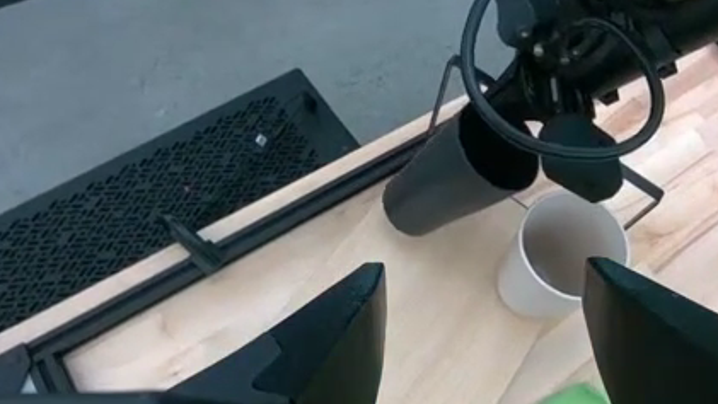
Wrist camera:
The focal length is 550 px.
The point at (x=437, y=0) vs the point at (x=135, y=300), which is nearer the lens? the point at (x=135, y=300)
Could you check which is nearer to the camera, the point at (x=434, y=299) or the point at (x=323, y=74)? the point at (x=434, y=299)
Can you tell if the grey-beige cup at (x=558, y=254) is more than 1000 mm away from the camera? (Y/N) N
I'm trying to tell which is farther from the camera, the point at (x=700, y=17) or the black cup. the black cup
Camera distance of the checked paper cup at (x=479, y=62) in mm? I don't see any checked paper cup in this image.
